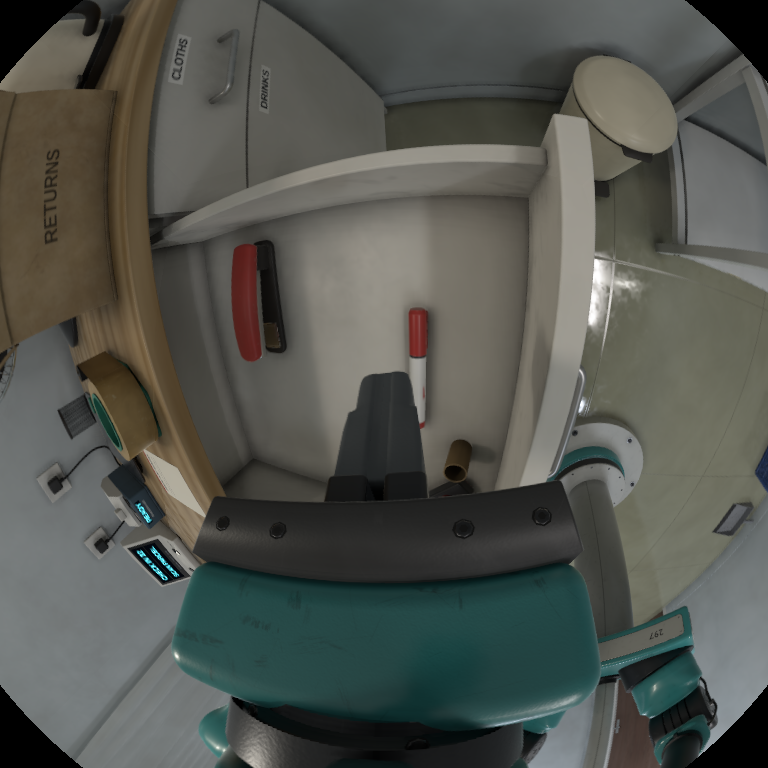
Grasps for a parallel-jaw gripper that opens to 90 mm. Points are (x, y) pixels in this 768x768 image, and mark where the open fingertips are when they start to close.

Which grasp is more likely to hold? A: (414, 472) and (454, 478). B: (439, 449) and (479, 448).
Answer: B

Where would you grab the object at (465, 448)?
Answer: [[439, 451], [479, 460]]

